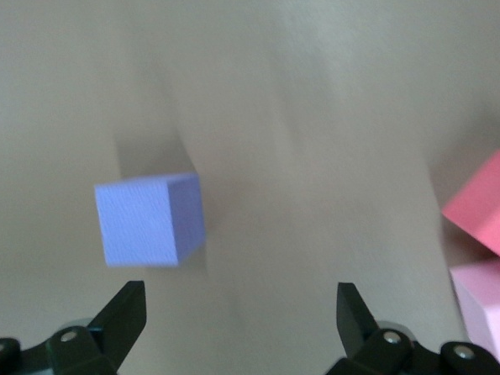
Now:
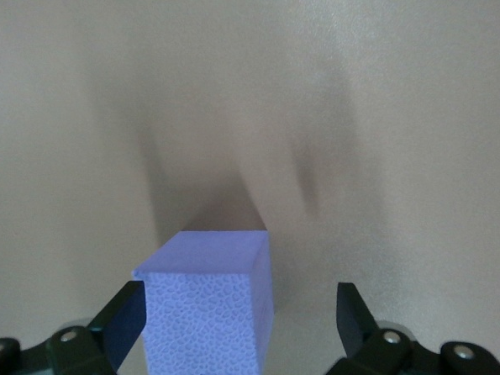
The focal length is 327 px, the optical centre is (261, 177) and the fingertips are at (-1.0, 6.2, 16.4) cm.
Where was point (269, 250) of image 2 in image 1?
[199, 188]
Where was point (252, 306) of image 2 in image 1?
[171, 208]
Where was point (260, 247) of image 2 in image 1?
[186, 180]
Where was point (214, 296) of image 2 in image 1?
[145, 200]
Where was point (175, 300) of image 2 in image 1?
[118, 205]
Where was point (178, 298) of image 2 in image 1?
[121, 204]
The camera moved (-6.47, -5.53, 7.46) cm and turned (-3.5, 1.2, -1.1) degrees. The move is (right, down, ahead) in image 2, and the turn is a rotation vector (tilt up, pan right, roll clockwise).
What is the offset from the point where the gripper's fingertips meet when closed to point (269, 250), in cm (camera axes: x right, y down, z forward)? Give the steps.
Match in image 1: (199, 188)
Lens distortion: small
Corrected for the turn = (199, 188) rotated by (3.5, -1.2, 1.1) degrees = (192, 167)
Shift in y = 167 - 250 = -83 px
Pixels from centre = 167 - 177 = -10 px
Depth = (focal length * move down - pixels from centre * move ahead) / shift = (327 * (-5.53) - (-10) * 7.46) / (-83) = (-1808.31 - (-74.6)) / (-83) = -1733.71 / (-83) = 20.9 cm
Right of the camera = (x - centre x) * depth / focal length = (269 - 261) * 20.9 / 327 = 0.5 cm
Down from the camera = (y - centre y) * depth / focal length = (250 - 177) * 20.9 / 327 = 4.7 cm
Offset = (right, down, depth) - fingertips = (0.5, 4.7, 20.9) - (-1.0, 6.2, 16.4) = (1.5, -1.5, 4.5) cm
Would the fingertips close on that exact spot? no
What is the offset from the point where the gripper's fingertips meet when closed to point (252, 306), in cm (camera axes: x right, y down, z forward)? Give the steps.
Match in image 1: (171, 208)
Lens distortion: small
Corrected for the turn = (171, 208) rotated by (3.5, -1.2, 1.1) degrees = (164, 186)
Shift in y = 186 - 306 = -120 px
Pixels from centre = 186 - 177 = 9 px
Depth = (focal length * move down - pixels from centre * move ahead) / shift = (327 * (-5.53) - 9 * 7.46) / (-120) = (-1808.31 - 67.14) / (-120) = -1875.45 / (-120) = 15.6 cm
Right of the camera = (x - centre x) * depth / focal length = (252 - 261) * 15.6 / 327 = -0.4 cm
Down from the camera = (y - centre y) * depth / focal length = (306 - 177) * 15.6 / 327 = 6.2 cm
Offset = (right, down, depth) - fingertips = (-0.4, 6.2, 15.6) - (-1.0, 6.2, 16.4) = (0.6, 0.0, -0.8) cm
Would the fingertips close on that exact spot? yes
